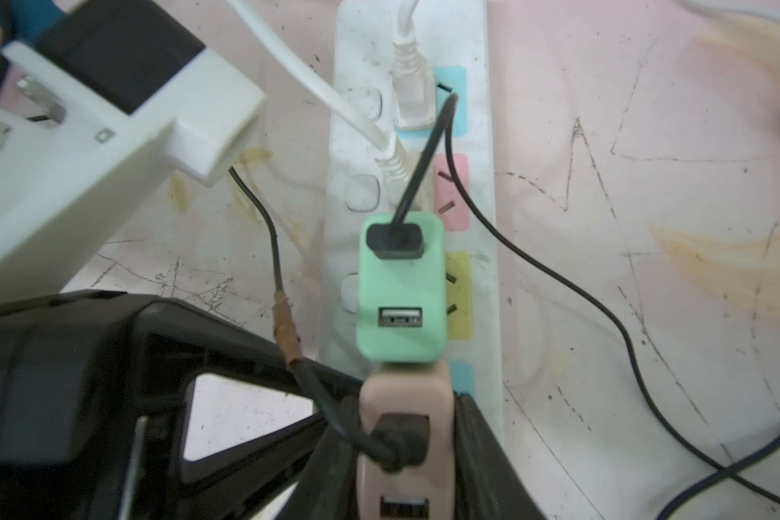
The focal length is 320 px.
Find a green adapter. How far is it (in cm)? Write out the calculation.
Pixel: (402, 321)
Edges: (358, 287), (445, 287)
Span in the image = 445 - 358 = 87 px
Real span ~ 2.5 cm
Distance = focal length * real span / span in the image = 320 * 2.5 / 87 = 9.2 cm
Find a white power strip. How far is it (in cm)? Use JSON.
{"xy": [449, 15], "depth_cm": 15.9}
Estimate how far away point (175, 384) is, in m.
0.087
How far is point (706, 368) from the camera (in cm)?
14.3
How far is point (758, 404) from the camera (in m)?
0.138
